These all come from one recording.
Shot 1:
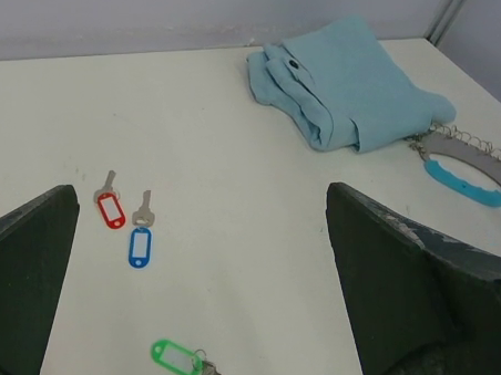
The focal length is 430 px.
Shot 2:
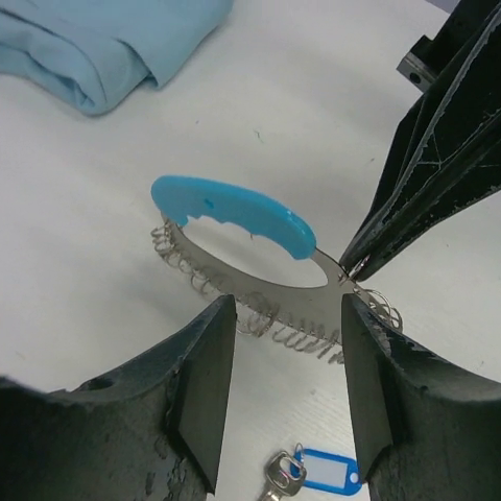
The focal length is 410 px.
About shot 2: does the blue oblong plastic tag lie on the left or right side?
right
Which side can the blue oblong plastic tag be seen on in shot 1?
left
